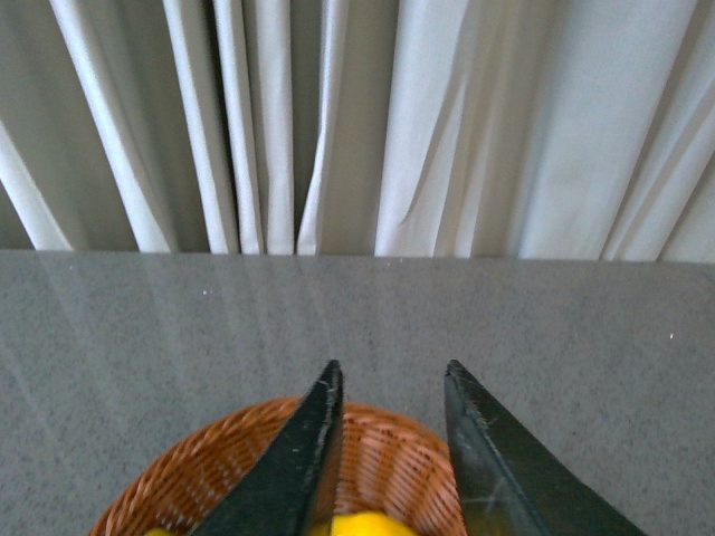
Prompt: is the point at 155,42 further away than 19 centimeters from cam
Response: yes

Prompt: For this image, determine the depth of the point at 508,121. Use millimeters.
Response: Maybe 472 millimeters.

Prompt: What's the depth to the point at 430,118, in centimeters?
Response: The point at 430,118 sits about 43.6 centimeters away.

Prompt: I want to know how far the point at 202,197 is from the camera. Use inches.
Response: Maybe 21.0 inches.

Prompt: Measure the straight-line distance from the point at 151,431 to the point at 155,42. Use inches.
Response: Roughly 15.1 inches.

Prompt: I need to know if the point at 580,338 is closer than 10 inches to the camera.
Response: no

